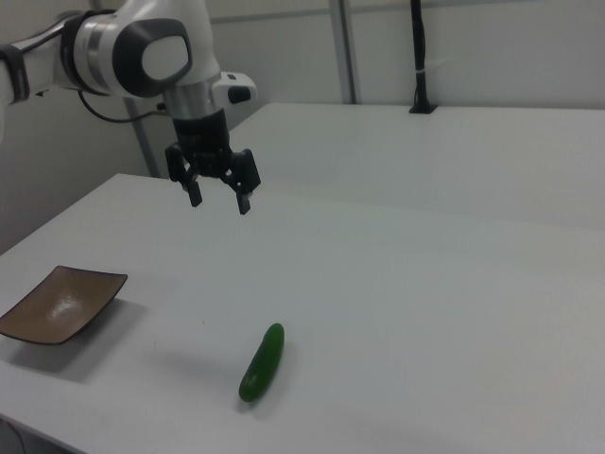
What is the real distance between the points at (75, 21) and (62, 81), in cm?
7.6
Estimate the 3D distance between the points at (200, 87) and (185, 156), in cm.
13.7
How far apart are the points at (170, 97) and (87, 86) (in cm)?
10.7
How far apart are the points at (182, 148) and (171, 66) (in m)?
0.15
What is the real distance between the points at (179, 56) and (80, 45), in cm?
11.5
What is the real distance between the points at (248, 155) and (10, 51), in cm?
32.6
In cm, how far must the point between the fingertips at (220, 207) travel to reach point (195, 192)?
4.9
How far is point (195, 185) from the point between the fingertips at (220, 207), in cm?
5.4
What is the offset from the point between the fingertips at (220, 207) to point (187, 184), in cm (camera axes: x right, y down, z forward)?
-5.0, -3.5, -1.3
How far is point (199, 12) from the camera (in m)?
0.73
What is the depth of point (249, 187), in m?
0.85
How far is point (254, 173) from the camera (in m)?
0.85
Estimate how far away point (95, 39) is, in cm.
67.1
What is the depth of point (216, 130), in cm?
81.3
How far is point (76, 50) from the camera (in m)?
0.69
